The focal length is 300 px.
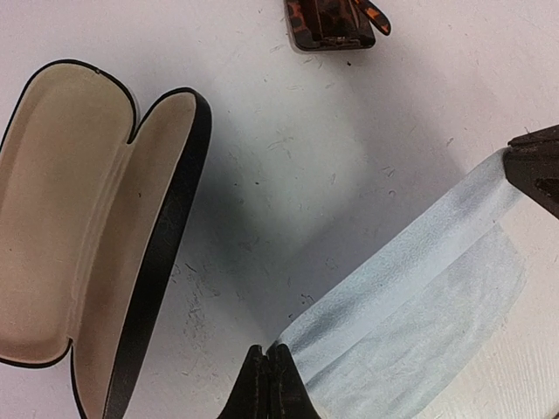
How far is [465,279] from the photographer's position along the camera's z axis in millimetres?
135

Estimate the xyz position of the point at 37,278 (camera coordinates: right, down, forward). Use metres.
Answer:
(-0.123, 0.038, 0.120)

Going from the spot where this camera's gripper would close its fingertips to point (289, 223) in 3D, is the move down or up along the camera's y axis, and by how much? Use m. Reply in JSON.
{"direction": "up", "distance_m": 0.044}

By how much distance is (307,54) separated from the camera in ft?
0.475

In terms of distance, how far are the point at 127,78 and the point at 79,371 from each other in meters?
0.159

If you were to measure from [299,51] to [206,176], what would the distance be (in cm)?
8.2

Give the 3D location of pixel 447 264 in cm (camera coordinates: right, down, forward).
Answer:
(8.7, 3.0, 12.9)

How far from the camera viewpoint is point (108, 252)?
4.83 inches

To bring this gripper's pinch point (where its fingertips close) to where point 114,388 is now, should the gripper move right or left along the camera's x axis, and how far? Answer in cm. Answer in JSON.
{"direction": "left", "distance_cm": 5.7}

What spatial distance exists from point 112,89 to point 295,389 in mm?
143

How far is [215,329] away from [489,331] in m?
0.155

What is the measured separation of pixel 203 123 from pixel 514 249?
0.180m

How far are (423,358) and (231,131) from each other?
0.155 metres

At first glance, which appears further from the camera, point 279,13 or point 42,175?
point 279,13

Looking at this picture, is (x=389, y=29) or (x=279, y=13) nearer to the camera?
(x=389, y=29)

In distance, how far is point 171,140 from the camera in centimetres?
10.3

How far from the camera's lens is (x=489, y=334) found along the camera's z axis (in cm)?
13.2

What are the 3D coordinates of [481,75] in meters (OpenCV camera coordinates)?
(0.132, -0.082, 0.144)

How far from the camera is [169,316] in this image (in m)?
0.135

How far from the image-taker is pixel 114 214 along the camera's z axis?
127 millimetres

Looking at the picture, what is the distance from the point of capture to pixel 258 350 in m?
0.086

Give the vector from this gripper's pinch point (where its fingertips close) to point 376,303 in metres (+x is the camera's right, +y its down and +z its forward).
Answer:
(0.045, -0.011, 0.023)

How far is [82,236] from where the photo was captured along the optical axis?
129 mm

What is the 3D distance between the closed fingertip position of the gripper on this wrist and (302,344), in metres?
0.018
